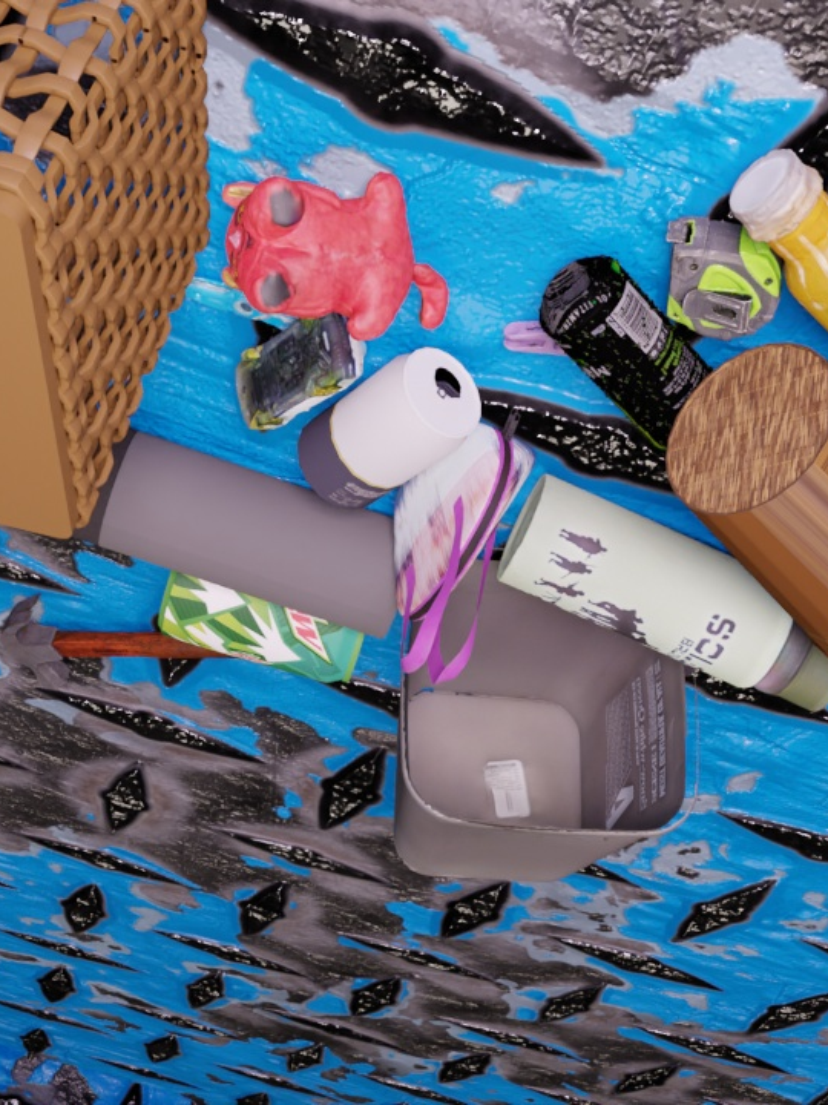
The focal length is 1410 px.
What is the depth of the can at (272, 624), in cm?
103.1
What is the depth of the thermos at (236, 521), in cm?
95.5
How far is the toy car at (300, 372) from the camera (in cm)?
82.5
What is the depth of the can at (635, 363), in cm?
77.1
